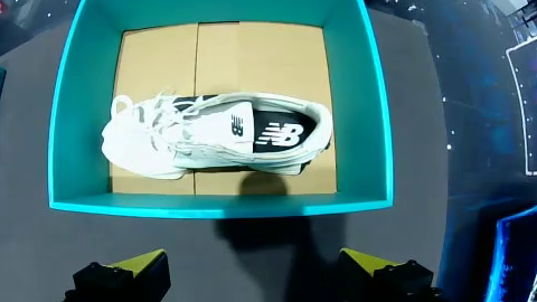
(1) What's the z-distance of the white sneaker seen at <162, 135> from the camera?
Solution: 23.8 cm
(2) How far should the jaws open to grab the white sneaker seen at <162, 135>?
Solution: 7.5 cm
